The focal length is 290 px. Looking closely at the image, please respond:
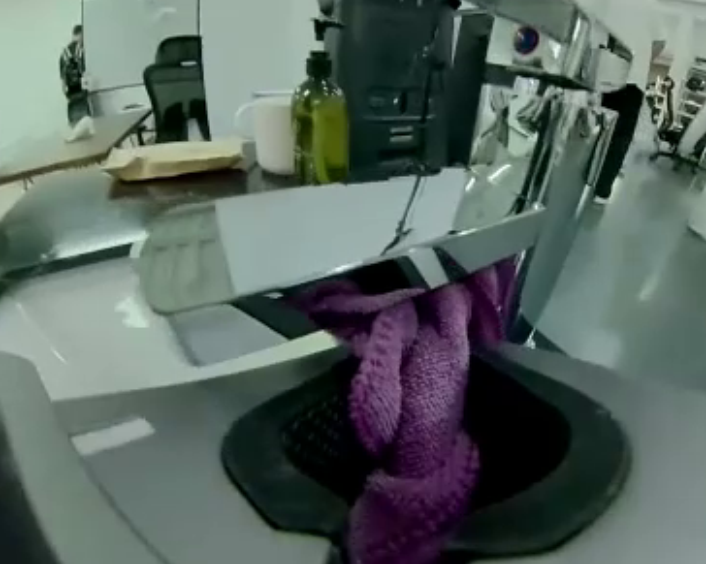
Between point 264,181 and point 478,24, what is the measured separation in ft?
5.03

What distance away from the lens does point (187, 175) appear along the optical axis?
381 millimetres

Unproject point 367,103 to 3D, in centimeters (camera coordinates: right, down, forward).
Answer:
(2.8, -66.3, 98.1)

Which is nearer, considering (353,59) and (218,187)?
(218,187)

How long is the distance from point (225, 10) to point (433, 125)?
35.31 inches

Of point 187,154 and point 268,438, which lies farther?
point 187,154

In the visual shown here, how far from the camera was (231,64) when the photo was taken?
65.5cm

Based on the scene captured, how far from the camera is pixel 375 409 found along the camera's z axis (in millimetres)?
87

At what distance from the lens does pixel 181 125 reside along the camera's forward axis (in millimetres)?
1724

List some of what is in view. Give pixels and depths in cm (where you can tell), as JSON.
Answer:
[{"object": "purple knitted cloth", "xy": [421, 388], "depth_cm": 9.4}, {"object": "flat chrome faucet spout", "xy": [330, 241]}]

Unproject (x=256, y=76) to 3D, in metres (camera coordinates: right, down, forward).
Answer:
(-0.298, -0.542, 0.698)

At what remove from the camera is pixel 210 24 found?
56.7cm

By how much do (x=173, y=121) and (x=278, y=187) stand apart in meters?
1.95

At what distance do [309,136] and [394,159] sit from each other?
96.9 cm

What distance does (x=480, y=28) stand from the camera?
104.1 centimetres

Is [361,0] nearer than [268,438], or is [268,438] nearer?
[268,438]

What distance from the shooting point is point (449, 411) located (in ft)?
0.30

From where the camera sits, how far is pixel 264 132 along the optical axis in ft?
1.12
